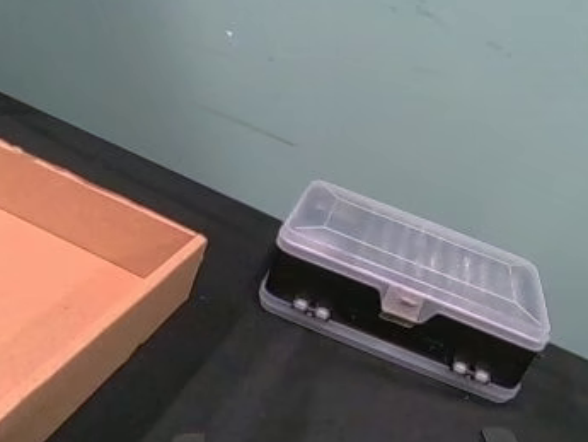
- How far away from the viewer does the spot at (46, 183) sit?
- Roughly 365 mm.
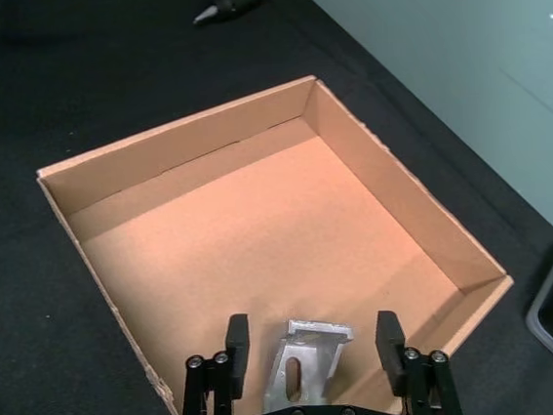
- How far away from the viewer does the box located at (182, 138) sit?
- Roughly 248 mm.
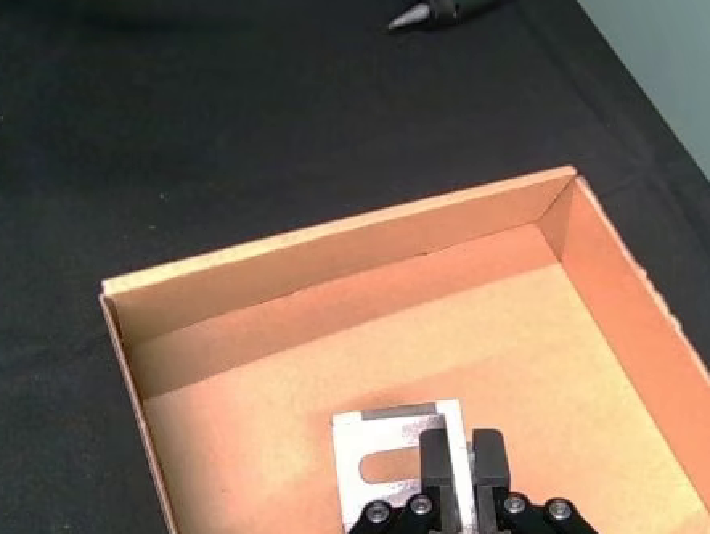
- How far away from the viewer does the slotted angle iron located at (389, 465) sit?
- Roughly 232 mm.
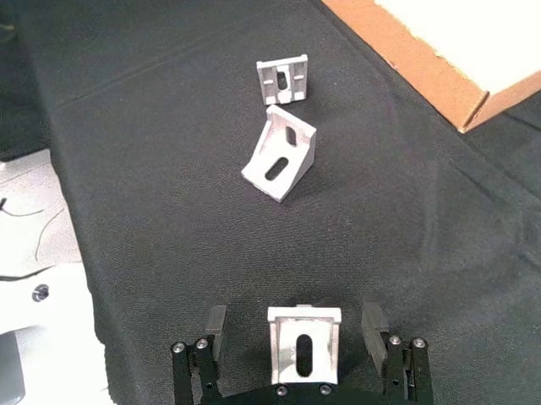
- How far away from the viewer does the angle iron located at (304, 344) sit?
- Roughly 181 mm.
